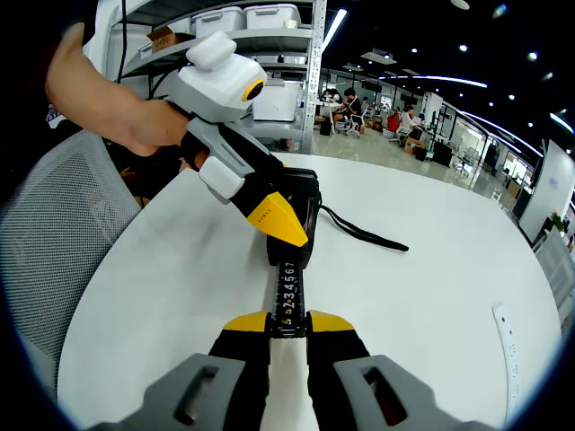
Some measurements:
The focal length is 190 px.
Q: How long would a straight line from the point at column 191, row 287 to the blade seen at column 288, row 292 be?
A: 10.4 cm
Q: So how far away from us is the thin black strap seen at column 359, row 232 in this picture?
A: 24.3 cm
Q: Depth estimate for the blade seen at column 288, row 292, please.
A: 13.5 cm
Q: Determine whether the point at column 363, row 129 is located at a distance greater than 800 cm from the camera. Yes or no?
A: no
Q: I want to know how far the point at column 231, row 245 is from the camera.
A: 21.6 cm
